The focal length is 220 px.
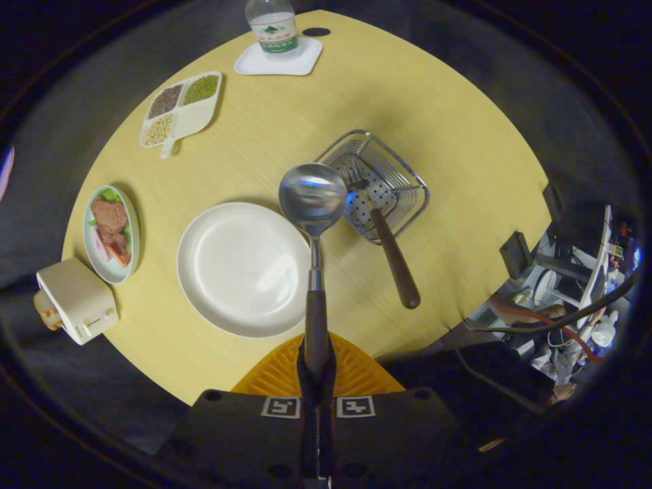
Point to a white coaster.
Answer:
[288,68]

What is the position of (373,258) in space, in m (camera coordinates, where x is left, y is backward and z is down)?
(-0.061, -0.280, 0.020)

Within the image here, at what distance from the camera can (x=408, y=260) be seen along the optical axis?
28.1 centimetres

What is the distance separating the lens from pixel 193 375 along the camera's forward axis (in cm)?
33.8

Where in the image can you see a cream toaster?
(76, 299)

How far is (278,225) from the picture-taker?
0.861 feet

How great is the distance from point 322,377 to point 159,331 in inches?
16.41

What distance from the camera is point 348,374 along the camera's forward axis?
0.088 m

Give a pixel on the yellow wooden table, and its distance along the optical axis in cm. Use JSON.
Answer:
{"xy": [437, 109], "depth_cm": 24.5}

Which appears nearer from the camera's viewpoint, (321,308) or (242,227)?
(321,308)

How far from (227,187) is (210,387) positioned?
0.473 meters

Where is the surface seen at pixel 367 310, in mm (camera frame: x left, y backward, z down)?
(-58, -294, 104)

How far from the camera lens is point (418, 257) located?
0.918ft

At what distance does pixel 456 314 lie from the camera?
0.295 metres

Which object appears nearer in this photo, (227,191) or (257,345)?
(227,191)

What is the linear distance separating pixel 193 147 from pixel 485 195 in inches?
17.43

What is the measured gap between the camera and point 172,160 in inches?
10.44

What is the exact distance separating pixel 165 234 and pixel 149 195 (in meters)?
0.086

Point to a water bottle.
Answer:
[272, 26]

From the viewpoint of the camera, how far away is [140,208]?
0.276 m
